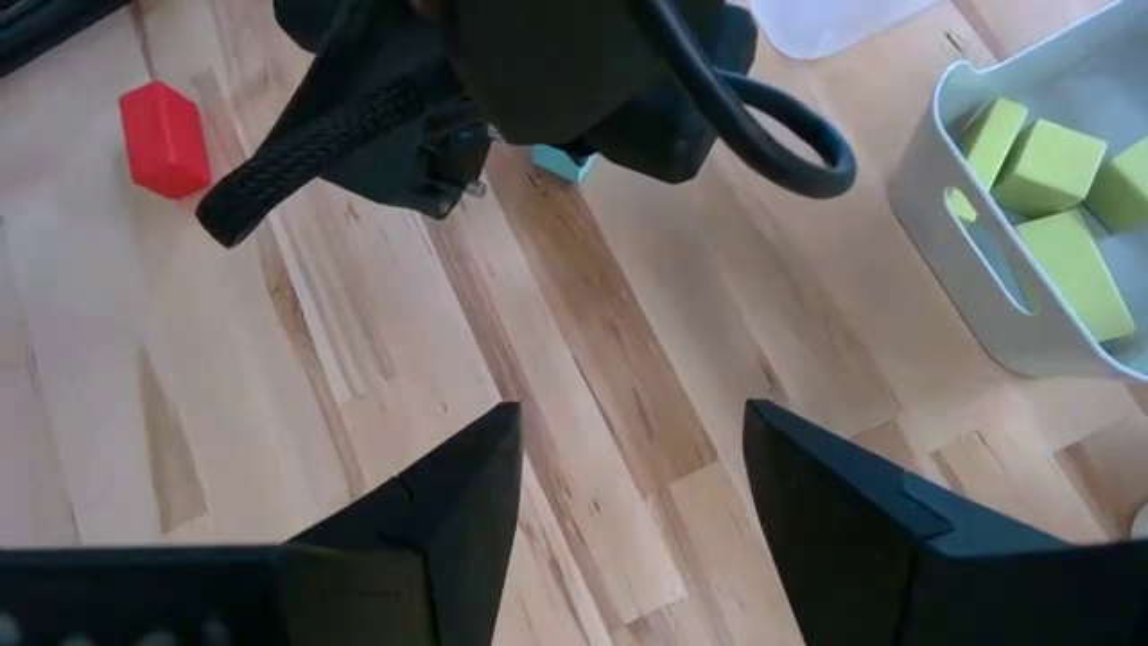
Let me check the distance from the red block at column 169, row 167 to the yellow-green cube at column 1059, row 235.
19 inches
What's the length of the vector from the yellow-green rectangular block at column 1118, row 196 to the teal block at column 556, row 164?
10 inches
how long is the thing, the red block at column 169, row 167
3 inches
